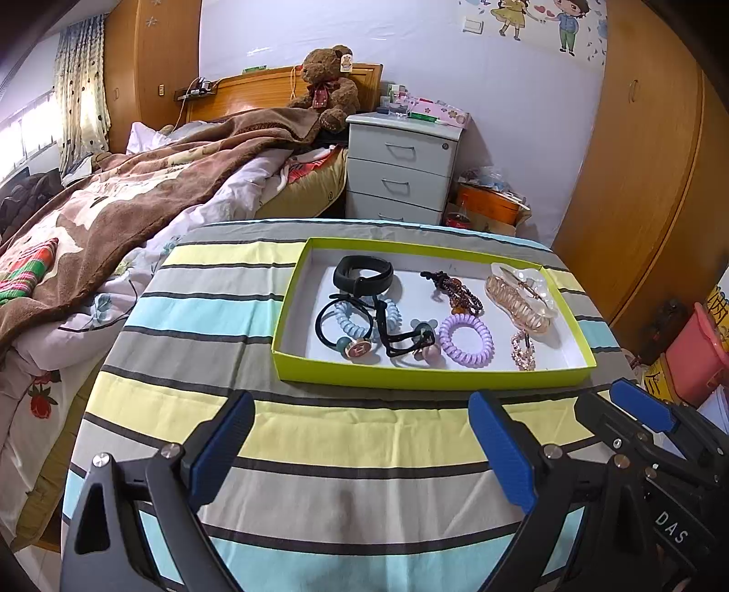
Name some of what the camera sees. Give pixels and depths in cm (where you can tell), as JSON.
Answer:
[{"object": "pale blue coil tie", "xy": [392, 310]}, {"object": "purple coil tie", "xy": [466, 340]}, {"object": "teddy bear", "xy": [331, 87], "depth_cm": 87.7}, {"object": "black band", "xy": [363, 274]}, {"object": "lime-green tray", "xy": [424, 377], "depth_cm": 18.5}, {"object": "striped cloth", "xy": [356, 437], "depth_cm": 17.5}]

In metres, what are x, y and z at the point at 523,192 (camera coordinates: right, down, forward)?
(0.824, -0.609, 1.146)

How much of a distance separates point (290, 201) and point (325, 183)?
7.40 inches

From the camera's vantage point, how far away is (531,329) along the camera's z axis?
0.242 meters

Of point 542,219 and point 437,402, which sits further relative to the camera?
point 542,219

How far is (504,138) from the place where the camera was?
101.3 centimetres

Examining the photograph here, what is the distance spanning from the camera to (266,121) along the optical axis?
0.854 meters

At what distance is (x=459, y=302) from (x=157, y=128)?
7.158ft

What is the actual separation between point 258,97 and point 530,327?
180.4 centimetres

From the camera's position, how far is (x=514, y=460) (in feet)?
0.228

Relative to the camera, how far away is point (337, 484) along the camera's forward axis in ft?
0.497

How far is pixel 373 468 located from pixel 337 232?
28.5cm

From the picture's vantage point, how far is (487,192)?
105.2 cm

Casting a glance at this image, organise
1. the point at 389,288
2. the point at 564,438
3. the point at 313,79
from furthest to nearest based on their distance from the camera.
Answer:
the point at 313,79 > the point at 389,288 > the point at 564,438

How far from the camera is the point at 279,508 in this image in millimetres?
136

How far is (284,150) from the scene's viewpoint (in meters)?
0.811

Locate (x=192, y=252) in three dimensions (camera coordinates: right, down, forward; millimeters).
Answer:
(-218, -80, 312)

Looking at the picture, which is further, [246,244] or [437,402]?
[246,244]
